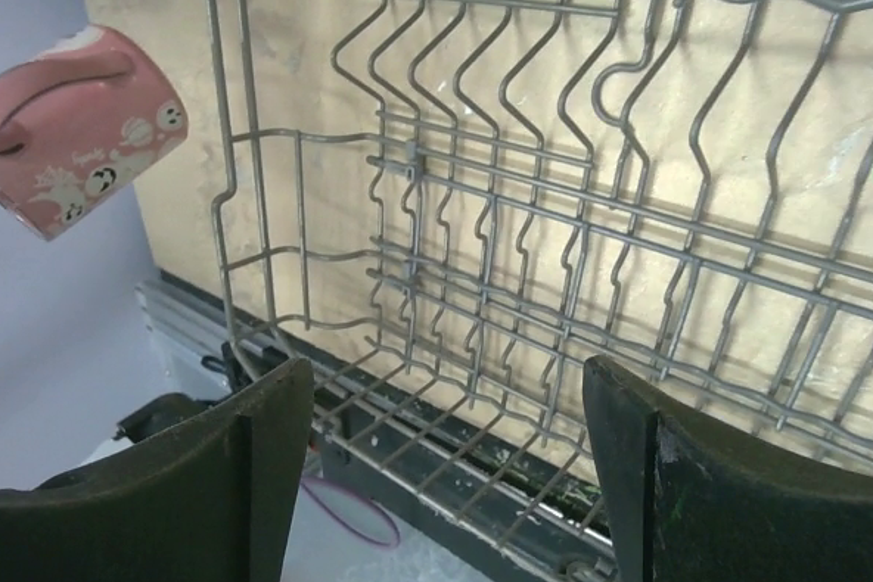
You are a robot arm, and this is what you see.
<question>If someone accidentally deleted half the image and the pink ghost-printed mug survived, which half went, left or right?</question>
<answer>right</answer>
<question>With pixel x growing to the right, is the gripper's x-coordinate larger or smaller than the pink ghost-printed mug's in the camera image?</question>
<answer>larger</answer>
